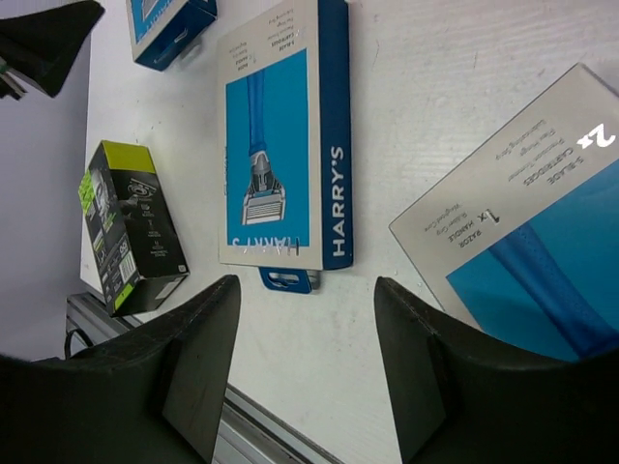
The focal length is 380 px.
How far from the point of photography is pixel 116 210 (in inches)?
15.88

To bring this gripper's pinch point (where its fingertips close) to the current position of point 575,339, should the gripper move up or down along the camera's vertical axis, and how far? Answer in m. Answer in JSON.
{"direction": "down", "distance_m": 0.026}

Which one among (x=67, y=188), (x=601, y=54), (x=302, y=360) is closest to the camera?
(x=601, y=54)

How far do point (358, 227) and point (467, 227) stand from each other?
0.303 ft

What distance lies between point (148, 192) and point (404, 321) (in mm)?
396

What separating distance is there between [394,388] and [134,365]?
8.0cm

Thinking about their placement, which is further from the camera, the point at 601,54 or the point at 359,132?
the point at 359,132

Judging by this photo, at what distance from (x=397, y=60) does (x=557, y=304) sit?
6.75 inches

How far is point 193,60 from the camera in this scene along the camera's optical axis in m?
0.401

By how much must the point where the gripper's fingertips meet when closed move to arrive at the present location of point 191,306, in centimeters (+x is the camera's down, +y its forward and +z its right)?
(0.3, -4.2, -3.0)

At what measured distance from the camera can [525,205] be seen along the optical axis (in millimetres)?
166

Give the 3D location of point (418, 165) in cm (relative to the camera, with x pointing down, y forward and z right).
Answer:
(-4.0, 23.5, 6.9)

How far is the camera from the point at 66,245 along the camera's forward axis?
662 millimetres

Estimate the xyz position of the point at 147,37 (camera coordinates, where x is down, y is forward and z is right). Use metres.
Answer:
(-0.204, 0.397, -0.168)

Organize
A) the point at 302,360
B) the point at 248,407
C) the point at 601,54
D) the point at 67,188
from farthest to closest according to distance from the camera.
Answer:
the point at 67,188
the point at 248,407
the point at 302,360
the point at 601,54

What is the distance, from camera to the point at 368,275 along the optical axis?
0.854 feet

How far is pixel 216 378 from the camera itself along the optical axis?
0.371 ft

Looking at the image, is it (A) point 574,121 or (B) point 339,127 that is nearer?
(A) point 574,121

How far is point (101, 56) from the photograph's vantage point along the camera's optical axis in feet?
1.869

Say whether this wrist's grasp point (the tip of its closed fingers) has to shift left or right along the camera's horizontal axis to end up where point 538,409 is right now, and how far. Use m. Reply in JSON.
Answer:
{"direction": "right", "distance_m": 0.032}

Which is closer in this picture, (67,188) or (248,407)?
(248,407)

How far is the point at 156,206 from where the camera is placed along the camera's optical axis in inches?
16.87

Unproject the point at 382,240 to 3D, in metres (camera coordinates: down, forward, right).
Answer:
(0.006, 0.253, 0.050)

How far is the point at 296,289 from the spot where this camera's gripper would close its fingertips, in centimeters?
14.4

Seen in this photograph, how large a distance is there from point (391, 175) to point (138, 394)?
21.2cm

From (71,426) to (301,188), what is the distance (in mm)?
214

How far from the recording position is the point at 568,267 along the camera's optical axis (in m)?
0.156
